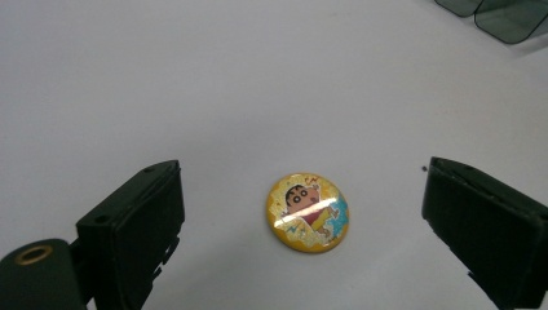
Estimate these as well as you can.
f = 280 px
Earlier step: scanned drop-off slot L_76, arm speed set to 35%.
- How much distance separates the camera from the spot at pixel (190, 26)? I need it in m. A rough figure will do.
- 0.26 meters
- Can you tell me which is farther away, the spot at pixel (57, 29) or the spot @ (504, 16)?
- the spot @ (504, 16)
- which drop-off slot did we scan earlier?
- The scanned drop-off slot was L_76.
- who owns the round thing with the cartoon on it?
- The photo can't tell me who owns it.
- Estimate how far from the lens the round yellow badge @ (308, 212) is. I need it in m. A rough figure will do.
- 0.15 meters
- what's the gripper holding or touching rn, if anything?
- nothing, jaws are open
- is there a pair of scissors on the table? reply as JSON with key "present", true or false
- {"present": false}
